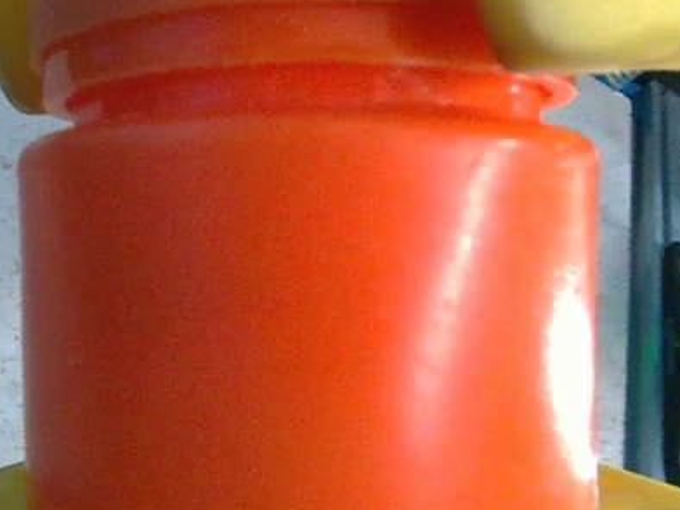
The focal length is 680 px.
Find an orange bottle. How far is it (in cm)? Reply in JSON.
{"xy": [309, 226], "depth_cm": 4.6}
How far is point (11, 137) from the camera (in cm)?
34.3
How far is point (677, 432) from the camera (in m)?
0.400
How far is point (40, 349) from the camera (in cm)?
5.5
